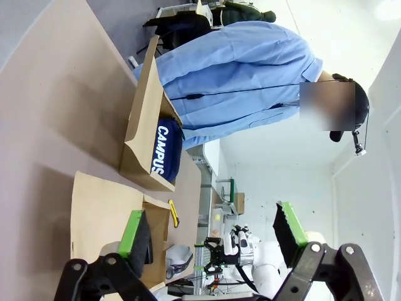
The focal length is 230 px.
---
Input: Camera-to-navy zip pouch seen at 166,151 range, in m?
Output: roughly 0.69 metres
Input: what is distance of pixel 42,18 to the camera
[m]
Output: roughly 0.27 metres
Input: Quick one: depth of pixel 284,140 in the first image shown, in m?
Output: roughly 3.29 metres
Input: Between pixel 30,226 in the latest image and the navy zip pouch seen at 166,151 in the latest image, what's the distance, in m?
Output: roughly 0.47 metres
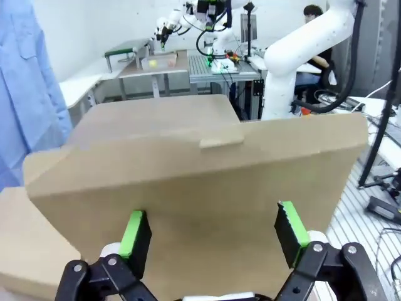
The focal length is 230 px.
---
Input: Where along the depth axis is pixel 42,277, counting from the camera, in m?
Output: roughly 0.21 metres
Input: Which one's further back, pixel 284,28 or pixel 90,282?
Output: pixel 284,28
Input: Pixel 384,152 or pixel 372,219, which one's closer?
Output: pixel 372,219
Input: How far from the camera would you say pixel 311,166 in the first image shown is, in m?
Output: roughly 3.56 metres
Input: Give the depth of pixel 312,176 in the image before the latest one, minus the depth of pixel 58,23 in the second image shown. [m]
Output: 1.44 metres
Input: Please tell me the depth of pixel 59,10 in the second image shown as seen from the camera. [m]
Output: roughly 1.99 metres
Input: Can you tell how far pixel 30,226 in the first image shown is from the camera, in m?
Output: roughly 0.27 metres
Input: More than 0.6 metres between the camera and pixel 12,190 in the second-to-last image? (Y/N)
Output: N
